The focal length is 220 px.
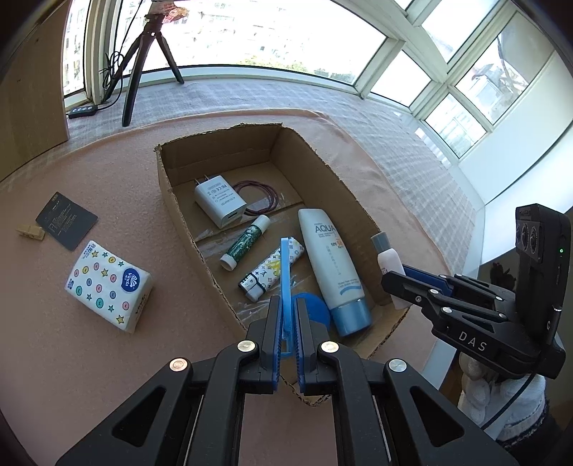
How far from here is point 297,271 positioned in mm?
232

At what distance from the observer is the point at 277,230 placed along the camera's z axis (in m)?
0.249

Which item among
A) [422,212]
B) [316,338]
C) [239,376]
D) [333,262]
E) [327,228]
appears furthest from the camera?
[422,212]

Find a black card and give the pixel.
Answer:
(66,220)

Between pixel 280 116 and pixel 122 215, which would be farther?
pixel 280 116

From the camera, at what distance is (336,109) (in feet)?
1.755

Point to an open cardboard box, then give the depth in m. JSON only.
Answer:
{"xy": [172, 201], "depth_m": 0.154}

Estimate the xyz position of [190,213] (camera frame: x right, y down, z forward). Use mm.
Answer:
(-102, -33, 215)

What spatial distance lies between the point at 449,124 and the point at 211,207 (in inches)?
63.56

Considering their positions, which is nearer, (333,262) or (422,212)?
(333,262)

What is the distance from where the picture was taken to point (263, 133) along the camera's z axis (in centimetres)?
24.9

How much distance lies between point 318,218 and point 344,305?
0.099 metres

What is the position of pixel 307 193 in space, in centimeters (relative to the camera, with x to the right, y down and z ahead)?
(2.6, -6.6, 27.7)

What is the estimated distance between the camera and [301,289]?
0.224 meters

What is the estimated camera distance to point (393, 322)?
0.591 feet

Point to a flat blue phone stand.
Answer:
[285, 276]

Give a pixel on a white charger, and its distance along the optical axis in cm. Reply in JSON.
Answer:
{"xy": [220, 204], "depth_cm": 20.5}

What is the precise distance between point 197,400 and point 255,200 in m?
0.225

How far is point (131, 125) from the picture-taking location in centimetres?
24.8

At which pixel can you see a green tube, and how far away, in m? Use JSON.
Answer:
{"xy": [244, 244], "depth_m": 0.208}

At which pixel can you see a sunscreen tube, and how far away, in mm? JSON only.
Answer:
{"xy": [330, 265], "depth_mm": 215}

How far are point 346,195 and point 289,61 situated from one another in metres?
0.558

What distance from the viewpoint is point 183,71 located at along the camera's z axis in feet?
1.125
